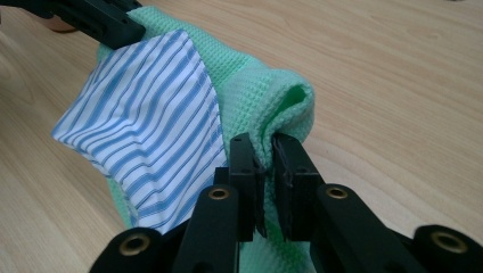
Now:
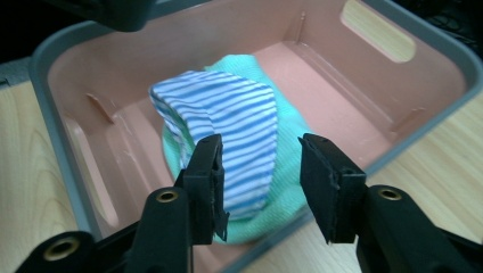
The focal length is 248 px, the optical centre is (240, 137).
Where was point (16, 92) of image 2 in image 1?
out of view
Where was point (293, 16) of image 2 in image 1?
out of view
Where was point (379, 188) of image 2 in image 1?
on the gripper
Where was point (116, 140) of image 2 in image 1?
out of view
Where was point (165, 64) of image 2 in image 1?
out of view
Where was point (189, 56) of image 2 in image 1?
out of view
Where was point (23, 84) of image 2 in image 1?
out of view
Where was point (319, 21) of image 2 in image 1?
out of view
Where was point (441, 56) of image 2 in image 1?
out of view
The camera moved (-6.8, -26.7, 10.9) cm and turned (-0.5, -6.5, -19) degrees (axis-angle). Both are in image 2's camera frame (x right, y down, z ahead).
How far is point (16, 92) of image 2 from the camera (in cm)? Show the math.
In image 1: out of view, so can't triangulate
Estimated depth ≈ 25.0 cm
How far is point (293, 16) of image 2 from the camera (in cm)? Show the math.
In image 1: out of view, so can't triangulate
Estimated depth ≈ 28.0 cm
